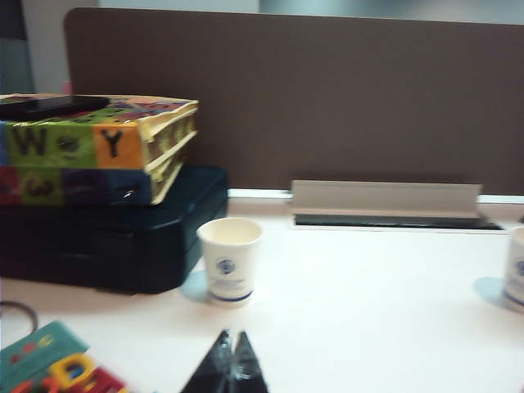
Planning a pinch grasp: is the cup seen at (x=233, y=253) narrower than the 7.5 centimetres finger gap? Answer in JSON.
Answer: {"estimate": true}
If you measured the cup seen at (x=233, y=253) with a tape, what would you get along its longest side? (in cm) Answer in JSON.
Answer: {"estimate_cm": 10.2}
